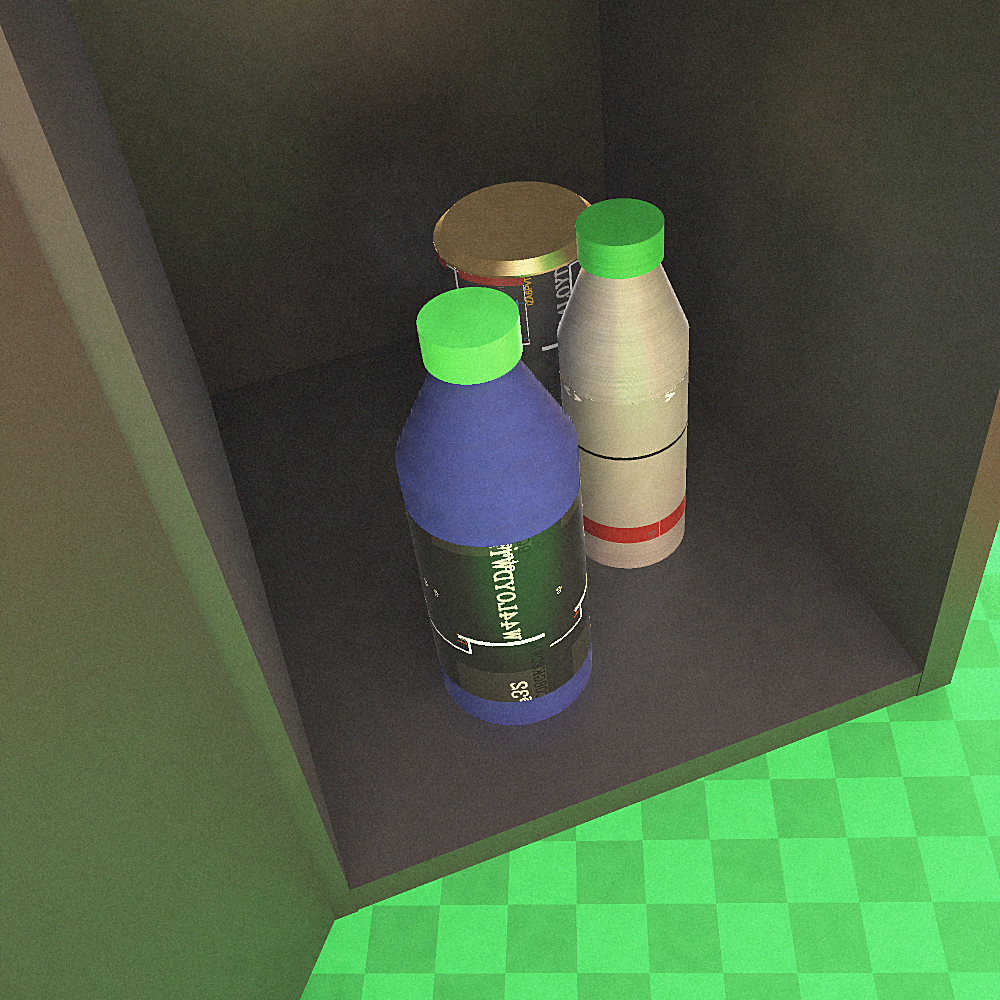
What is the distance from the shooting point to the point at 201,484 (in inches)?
12.04

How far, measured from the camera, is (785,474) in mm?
490

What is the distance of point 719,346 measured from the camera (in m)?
0.515

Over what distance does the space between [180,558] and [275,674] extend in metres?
0.105

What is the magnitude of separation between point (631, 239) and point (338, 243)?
0.217 meters

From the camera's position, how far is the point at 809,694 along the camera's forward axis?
1.402ft

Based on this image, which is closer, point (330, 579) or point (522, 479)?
point (522, 479)

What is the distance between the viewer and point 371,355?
1.969 feet

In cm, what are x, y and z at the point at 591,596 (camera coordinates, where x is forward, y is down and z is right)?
(47.1, 3.9, 3.7)

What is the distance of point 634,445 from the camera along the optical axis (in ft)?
1.413

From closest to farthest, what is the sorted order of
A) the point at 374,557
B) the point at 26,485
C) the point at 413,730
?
the point at 26,485, the point at 413,730, the point at 374,557

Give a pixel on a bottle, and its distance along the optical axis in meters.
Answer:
[626,385], 0.410 meters

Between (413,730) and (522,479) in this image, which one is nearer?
(522,479)

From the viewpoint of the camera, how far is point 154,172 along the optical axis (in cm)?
50.4

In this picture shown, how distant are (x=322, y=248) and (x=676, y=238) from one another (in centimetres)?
17.0

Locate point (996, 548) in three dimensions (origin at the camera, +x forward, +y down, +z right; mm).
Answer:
(488, 21, 210)

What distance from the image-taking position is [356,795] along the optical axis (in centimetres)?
41.6

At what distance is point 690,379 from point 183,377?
262 millimetres
